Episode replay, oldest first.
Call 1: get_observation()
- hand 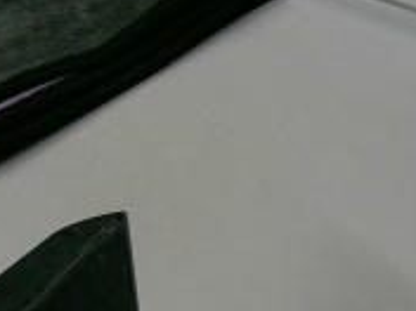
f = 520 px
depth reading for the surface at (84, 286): 7.9 centimetres
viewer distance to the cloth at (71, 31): 28.8 centimetres
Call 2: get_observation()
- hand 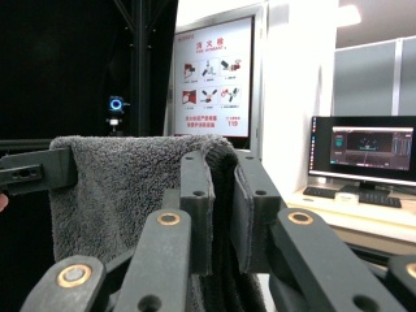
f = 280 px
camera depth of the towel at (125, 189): 15.0 centimetres
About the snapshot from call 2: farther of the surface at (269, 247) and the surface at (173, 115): The surface at (173, 115)
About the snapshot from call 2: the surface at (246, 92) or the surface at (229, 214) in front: The surface at (229, 214)
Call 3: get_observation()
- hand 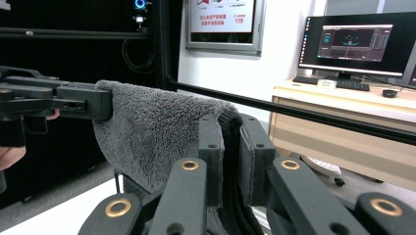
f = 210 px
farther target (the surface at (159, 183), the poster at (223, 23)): The poster at (223, 23)
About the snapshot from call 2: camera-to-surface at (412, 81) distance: 161.7 centimetres
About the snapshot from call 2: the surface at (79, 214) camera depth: 17.4 centimetres
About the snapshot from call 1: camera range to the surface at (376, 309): 14.4 centimetres
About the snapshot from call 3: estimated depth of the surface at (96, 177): 160.8 centimetres
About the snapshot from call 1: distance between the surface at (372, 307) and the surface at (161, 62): 17.3 centimetres
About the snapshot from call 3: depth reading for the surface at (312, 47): 154.0 centimetres
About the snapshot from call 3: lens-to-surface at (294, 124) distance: 137.1 centimetres
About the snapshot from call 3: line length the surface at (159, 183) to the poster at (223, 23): 144.8 centimetres
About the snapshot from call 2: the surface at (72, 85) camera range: 131.1 centimetres
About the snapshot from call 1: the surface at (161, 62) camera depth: 27.3 centimetres
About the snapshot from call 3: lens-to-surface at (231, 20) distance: 138.5 centimetres
